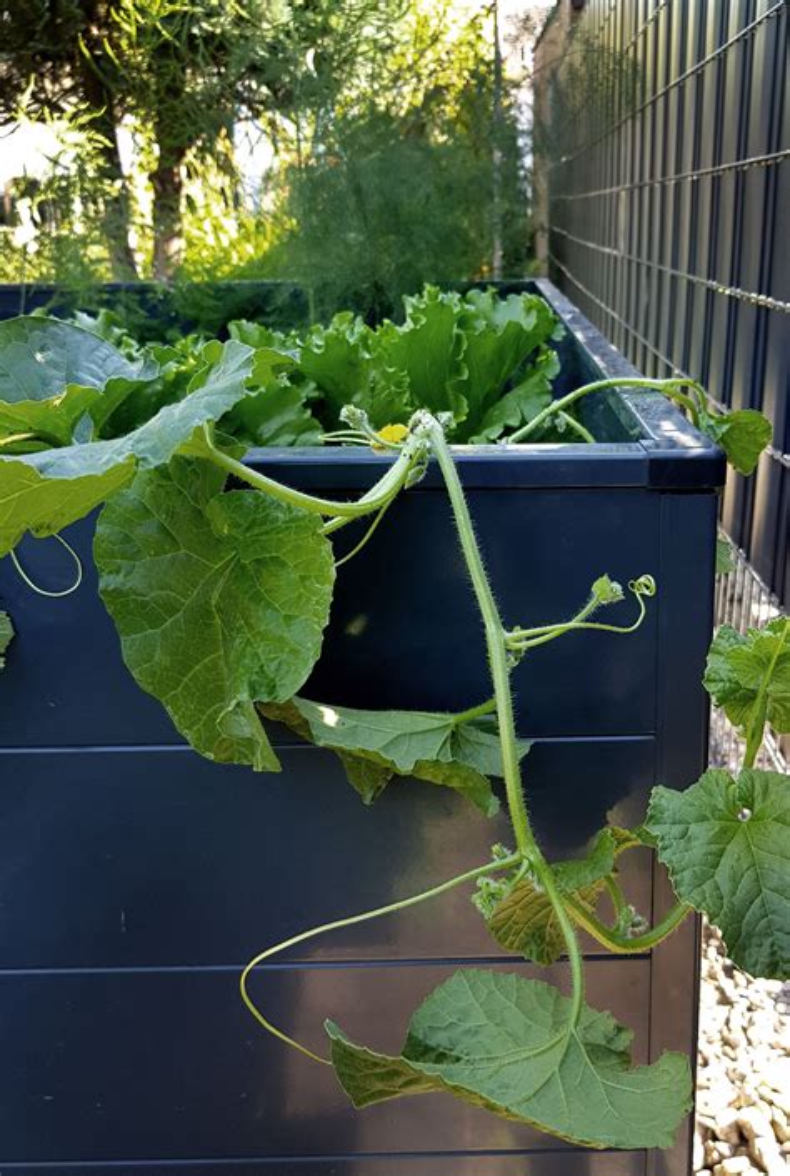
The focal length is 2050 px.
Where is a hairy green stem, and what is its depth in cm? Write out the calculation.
Location: (505, 717)
Edge pixels: (435, 422), (570, 1031)
Apparent size = √((570 - 435)² + (1031 - 422)²) = 624 px
Real size ≈ 30.9 cm
Distance = focal length × real size / apparent size = 2050 × 30.9 / 624 = 101.5 cm
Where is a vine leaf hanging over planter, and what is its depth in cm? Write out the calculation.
Location: (524, 1063)
Edge pixels: (327, 1023), (690, 1096)
Apparent size = √((690 - 327)² + (1096 - 1023)²) = 370 px
Real size ≈ 18.0 cm
Distance = focal length × real size / apparent size = 2050 × 18.0 / 370 = 99.7 cm
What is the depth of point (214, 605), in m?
1.057
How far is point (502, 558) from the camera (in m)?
1.122
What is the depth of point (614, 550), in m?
1.118
